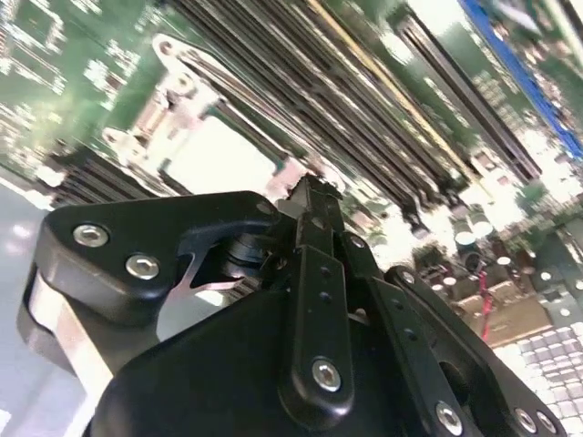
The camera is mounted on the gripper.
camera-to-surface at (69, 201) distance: 8.0 inches
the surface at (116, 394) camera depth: 2.0 inches
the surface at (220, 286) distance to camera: 4.2 inches
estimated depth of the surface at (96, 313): 2.7 inches
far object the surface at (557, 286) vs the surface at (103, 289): The surface at (557, 286)
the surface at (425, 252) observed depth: 7.9 inches
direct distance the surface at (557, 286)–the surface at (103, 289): 7.9 inches
